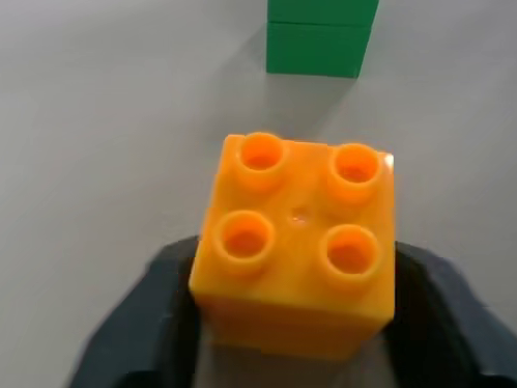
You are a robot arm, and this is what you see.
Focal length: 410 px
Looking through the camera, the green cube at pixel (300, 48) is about 12.8 cm away.
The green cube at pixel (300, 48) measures 1.6 cm across.
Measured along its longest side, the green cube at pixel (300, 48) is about 3.0 cm.
